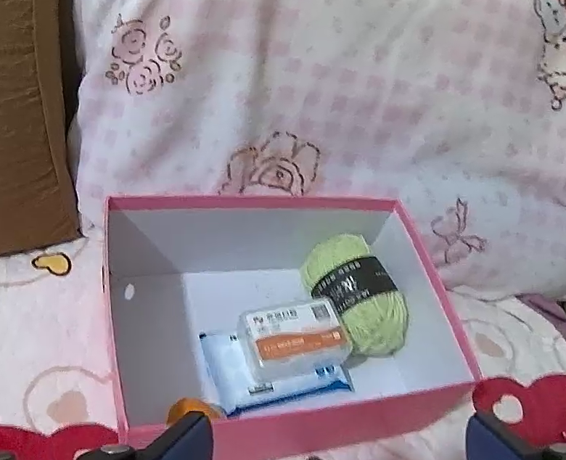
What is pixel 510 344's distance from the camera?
22.81 inches

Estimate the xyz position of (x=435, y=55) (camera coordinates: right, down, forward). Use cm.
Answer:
(14.1, -17.0, 48.5)

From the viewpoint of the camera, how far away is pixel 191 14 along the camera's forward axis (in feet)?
1.39

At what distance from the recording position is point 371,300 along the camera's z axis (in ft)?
1.60

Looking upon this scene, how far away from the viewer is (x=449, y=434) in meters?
0.48

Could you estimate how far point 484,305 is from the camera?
0.62 meters

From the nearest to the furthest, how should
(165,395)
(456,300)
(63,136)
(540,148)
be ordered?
(165,395) → (63,136) → (540,148) → (456,300)

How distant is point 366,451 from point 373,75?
1.134ft

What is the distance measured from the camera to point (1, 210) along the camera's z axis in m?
0.45

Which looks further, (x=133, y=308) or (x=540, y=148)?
(x=540, y=148)

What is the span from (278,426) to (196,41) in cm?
31.4

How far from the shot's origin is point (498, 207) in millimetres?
562

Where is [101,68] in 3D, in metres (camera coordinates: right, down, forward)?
(-0.163, -0.147, 0.453)

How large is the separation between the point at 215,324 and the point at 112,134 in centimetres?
20.4

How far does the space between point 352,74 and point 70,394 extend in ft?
1.24

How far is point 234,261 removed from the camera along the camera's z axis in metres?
0.54

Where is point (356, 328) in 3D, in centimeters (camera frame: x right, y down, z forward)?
(6.6, 8.9, 48.3)

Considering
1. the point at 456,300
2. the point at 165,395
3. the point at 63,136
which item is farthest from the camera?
the point at 456,300

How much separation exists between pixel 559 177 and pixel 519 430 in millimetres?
287

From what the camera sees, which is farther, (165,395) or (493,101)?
(493,101)

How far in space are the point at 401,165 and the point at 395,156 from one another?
12 millimetres

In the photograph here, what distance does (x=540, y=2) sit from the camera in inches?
19.02

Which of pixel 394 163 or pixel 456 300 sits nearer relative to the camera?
pixel 394 163
